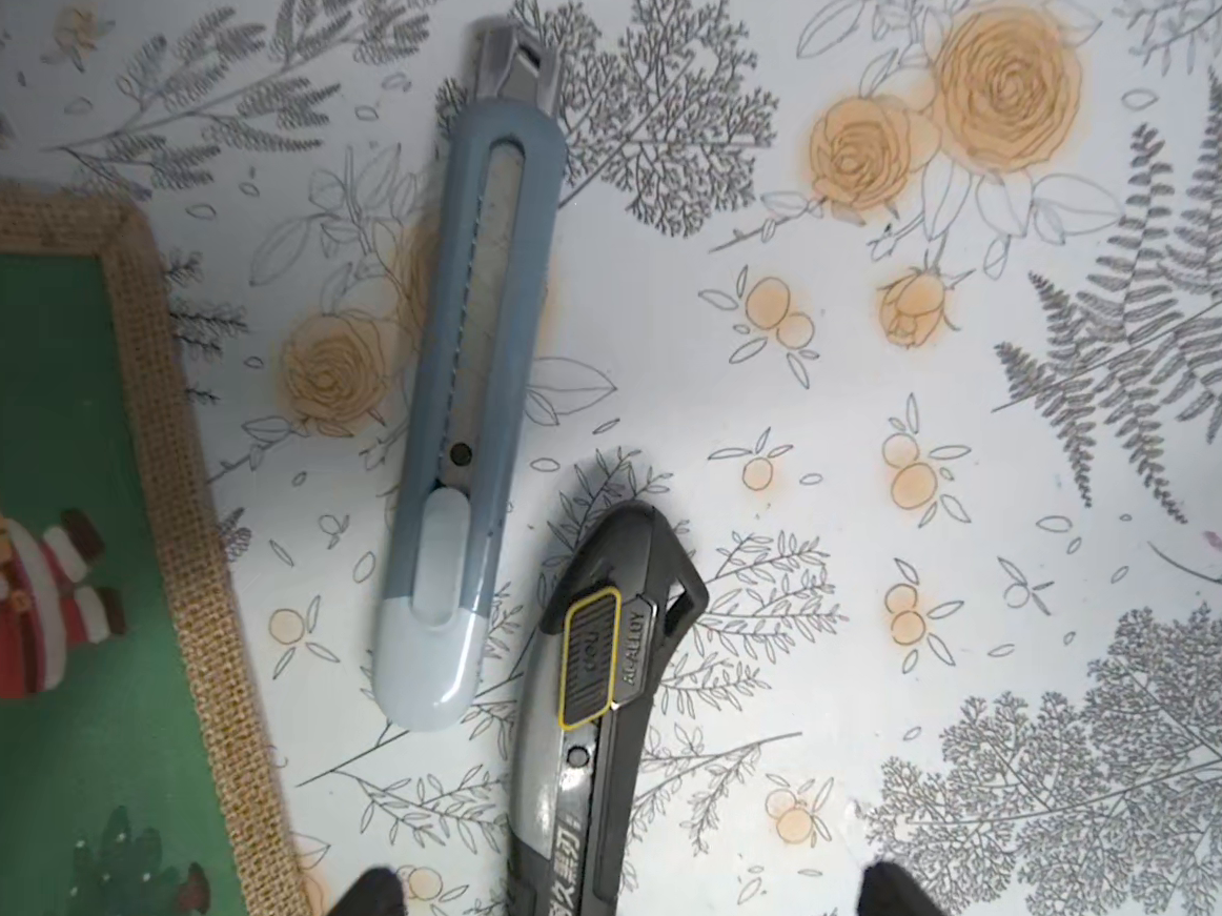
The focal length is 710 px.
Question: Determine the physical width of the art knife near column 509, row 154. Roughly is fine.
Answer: 3 cm.

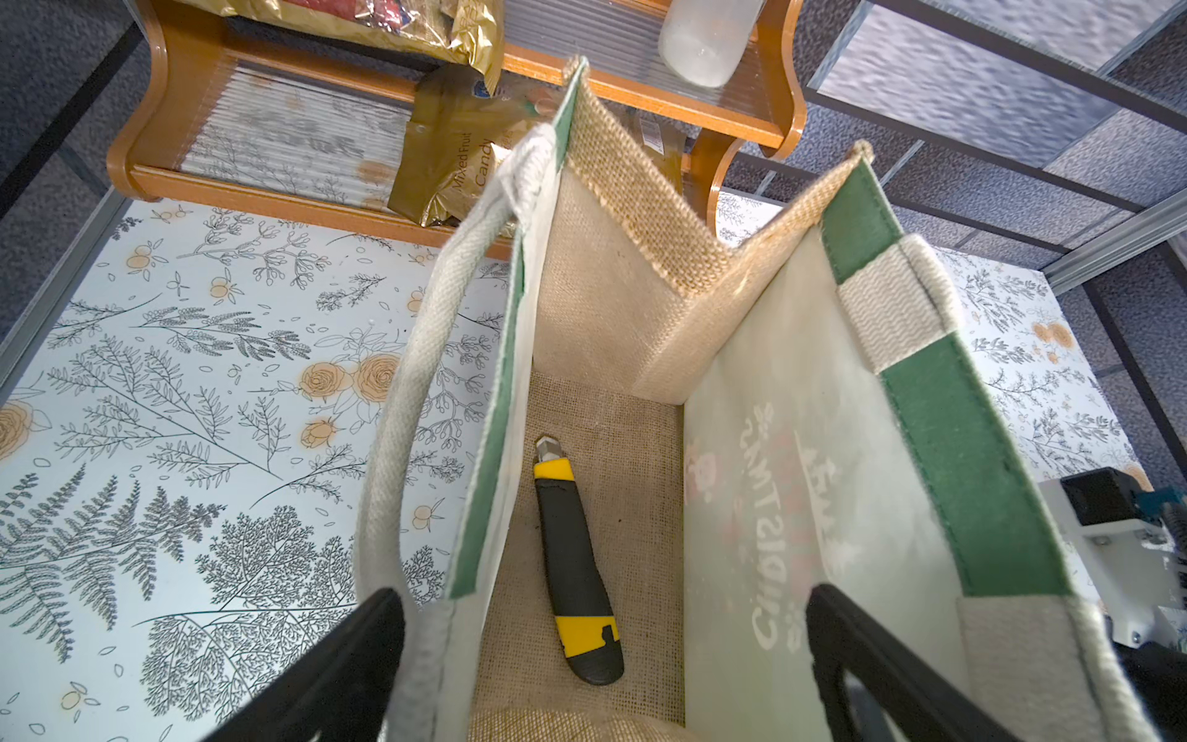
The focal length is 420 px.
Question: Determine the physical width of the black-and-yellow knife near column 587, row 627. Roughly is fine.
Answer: 3 cm.

